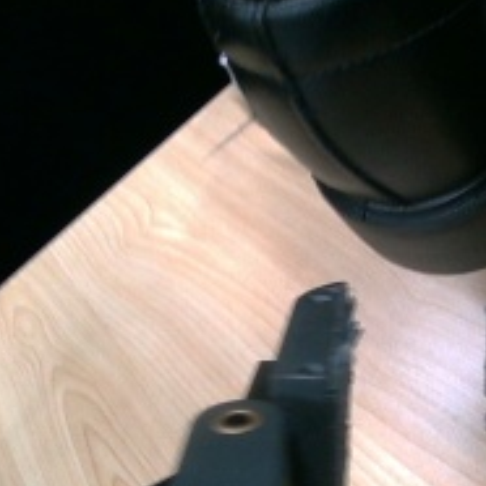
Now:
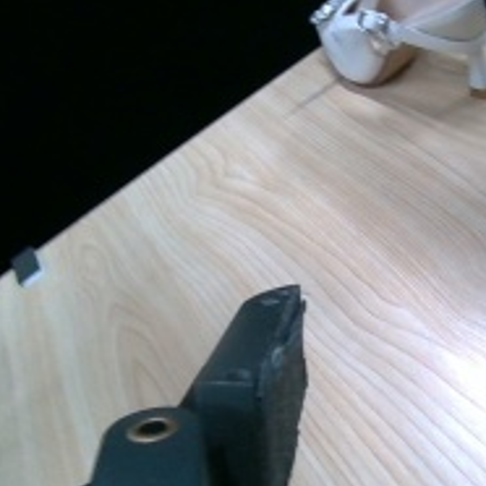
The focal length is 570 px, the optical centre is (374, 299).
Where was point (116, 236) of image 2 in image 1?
[49, 296]
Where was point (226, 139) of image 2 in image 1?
[149, 186]
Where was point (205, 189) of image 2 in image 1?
[133, 240]
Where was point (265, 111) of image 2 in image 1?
[185, 153]
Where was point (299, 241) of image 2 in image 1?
[232, 290]
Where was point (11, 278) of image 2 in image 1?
out of view
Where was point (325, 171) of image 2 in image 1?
[249, 215]
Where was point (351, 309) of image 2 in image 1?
hidden
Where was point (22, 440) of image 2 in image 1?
out of view
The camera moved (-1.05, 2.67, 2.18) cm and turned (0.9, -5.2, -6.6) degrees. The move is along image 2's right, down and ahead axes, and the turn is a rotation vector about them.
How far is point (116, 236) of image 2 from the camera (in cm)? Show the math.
Match in image 1: (49, 296)
Lens distortion: small
Corrected for the turn = (49, 296) rotated by (-0.9, 5.2, 6.6) degrees = (116, 272)
Shift in y = 272 - 236 = 36 px
Pixels from centre = 272 - 299 = -27 px
Depth = (focal length * move down - pixels from centre * move ahead) / shift = (570 * 2.67 - (-27) * 2.18) / 36 = (1521.9 - (-58.86)) / 36 = 1580.76 / 36 = 43.9 cm
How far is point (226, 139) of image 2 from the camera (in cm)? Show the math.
Match in image 1: (149, 186)
Lens distortion: small
Corrected for the turn = (149, 186) rotated by (-0.9, 5.2, 6.6) degrees = (221, 177)
Shift in y = 177 - 139 = 38 px
Pixels from centre = 177 - 299 = -122 px
Depth = (focal length * move down - pixels from centre * move ahead) / shift = (570 * 2.67 - (-122) * 2.18) / 38 = (1521.9 - (-265.96)) / 38 = 1787.86 / 38 = 47.0 cm
